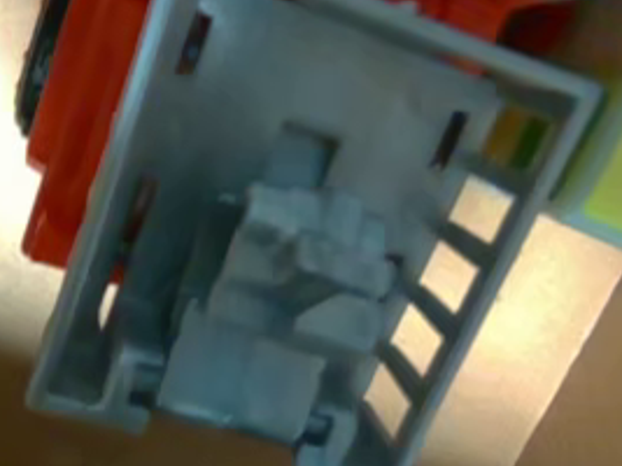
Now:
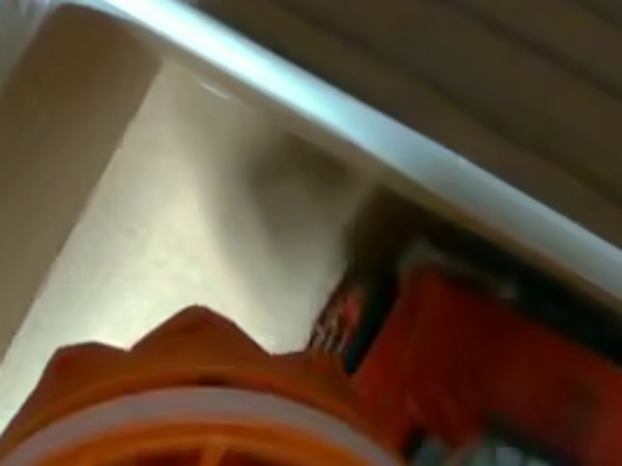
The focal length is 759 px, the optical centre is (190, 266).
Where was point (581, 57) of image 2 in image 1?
out of view
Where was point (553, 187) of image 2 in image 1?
out of view
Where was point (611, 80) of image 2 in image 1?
out of view
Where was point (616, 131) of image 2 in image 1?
out of view
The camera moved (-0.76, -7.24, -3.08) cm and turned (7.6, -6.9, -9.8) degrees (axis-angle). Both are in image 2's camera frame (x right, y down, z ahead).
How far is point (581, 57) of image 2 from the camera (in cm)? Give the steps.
Match in image 1: out of view, so can't triangulate
Depth ≈ 15.1 cm
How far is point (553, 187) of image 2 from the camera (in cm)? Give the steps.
Match in image 1: out of view, so can't triangulate
Depth ≈ 15.6 cm
